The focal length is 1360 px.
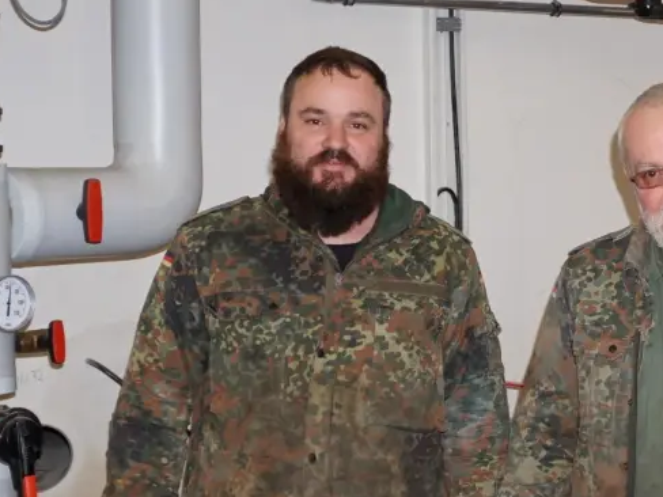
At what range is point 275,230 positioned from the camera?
2320 mm

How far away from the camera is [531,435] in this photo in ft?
7.09

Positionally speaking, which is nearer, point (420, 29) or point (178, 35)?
point (178, 35)

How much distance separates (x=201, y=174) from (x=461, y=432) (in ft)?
2.69

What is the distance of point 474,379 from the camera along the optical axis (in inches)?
91.7

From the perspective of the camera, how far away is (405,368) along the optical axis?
224 cm

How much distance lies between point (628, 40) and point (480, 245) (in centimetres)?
72

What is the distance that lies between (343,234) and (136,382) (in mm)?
410

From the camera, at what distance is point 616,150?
11.8 feet

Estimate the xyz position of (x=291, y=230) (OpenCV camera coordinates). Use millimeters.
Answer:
(-62, -31, 2317)

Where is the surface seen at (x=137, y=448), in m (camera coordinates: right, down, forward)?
(-0.30, 0.32, 2.30)

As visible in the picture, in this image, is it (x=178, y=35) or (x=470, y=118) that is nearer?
(x=178, y=35)

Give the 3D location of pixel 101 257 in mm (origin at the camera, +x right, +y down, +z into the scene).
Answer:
(-424, 16, 2690)

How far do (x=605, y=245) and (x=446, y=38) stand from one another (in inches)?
54.7

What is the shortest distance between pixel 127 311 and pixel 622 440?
4.67 feet

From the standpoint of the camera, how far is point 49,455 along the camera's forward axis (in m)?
3.02

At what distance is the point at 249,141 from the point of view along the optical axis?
10.7 ft

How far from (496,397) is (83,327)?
1.12m

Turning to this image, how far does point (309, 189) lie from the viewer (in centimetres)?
229

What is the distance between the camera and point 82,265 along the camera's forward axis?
10.2ft
